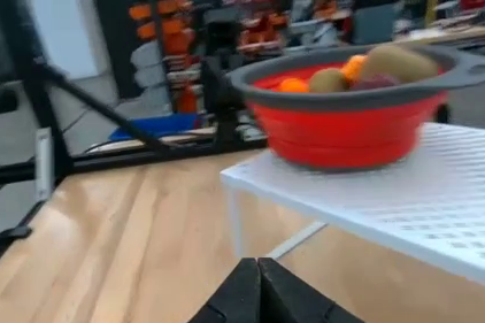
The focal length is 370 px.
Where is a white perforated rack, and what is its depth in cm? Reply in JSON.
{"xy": [451, 206], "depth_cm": 26.5}
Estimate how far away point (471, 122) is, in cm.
287.7
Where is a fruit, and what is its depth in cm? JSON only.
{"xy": [328, 79], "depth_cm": 38.2}
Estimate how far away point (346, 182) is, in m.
0.315
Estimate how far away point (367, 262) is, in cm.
43.1
